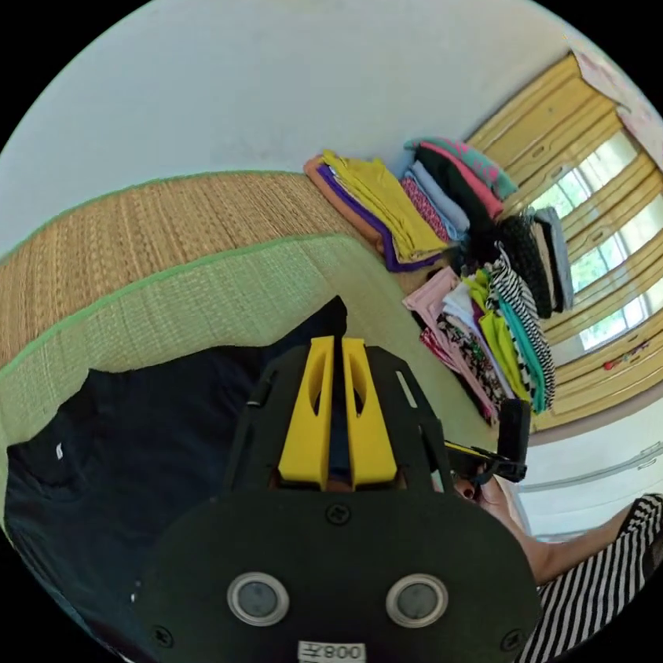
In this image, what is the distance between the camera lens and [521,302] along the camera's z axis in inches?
16.68

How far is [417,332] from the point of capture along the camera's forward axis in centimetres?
56.9

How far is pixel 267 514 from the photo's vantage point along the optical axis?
4.4 cm

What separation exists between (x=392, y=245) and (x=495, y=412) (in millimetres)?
595

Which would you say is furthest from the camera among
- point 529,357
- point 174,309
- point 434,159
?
point 434,159

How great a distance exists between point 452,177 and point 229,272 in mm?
915

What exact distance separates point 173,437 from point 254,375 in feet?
0.489

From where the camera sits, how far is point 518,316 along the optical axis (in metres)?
0.439

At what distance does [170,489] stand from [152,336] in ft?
0.712

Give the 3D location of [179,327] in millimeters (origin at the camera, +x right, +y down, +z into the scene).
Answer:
(-235, -9, 297)

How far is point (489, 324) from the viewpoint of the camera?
1.516 ft

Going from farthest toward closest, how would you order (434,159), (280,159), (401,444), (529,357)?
(434,159), (280,159), (529,357), (401,444)

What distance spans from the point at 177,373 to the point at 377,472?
1.013 feet

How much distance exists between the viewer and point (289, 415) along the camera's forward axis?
7.7cm

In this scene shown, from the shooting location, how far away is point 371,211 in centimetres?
57.7

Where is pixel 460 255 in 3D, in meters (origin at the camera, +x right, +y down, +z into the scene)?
(0.577, -0.351, 0.869)

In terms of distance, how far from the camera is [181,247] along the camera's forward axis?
13.63 inches

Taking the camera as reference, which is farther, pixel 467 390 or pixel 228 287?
pixel 467 390

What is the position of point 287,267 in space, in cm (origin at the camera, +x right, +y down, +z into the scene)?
(-9.0, -13.3, 44.6)

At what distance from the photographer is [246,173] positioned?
1.669ft

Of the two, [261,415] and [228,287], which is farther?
[228,287]

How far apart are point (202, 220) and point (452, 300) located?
2.067 feet

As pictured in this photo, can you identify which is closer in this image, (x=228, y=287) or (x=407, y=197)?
(x=228, y=287)
